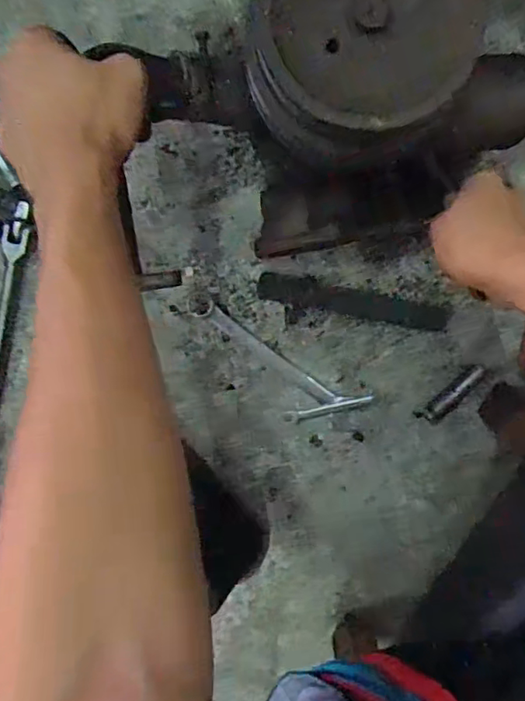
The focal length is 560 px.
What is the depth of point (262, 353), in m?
0.593
